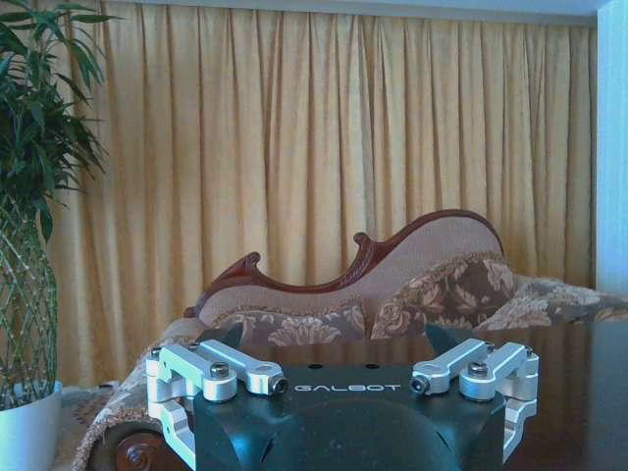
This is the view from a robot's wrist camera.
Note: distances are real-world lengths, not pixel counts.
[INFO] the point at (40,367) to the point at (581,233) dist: 347.1 centimetres.
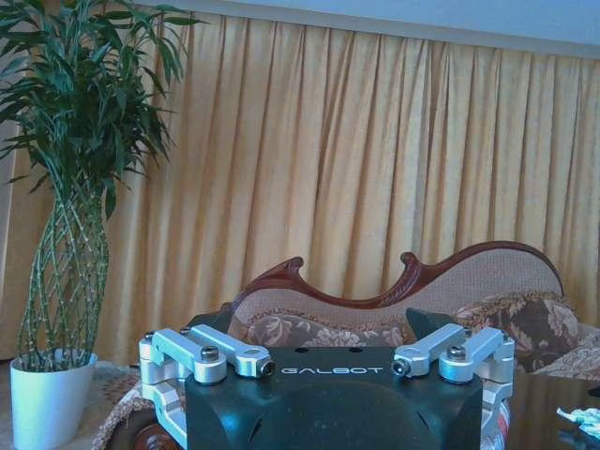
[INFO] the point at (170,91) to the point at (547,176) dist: 249.8 centimetres.
